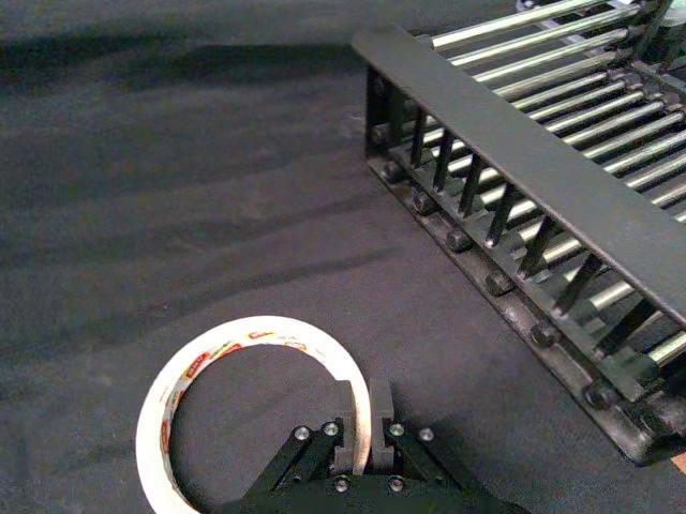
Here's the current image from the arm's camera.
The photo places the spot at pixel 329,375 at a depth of one hundred eighty-six millimetres.
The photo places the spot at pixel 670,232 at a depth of one hundred twenty-one millimetres.
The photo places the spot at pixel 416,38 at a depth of two hundred twenty-five millimetres.
